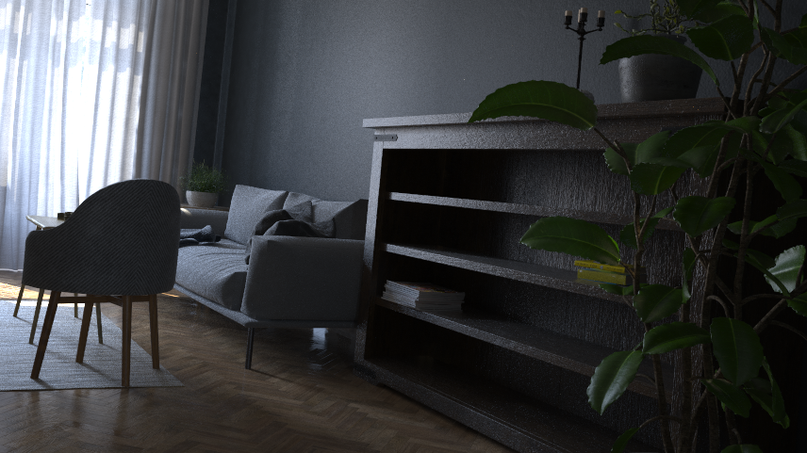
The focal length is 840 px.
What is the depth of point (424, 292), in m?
3.61
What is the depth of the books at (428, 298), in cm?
361.2
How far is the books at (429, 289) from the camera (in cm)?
361.4
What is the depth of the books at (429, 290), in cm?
361.2
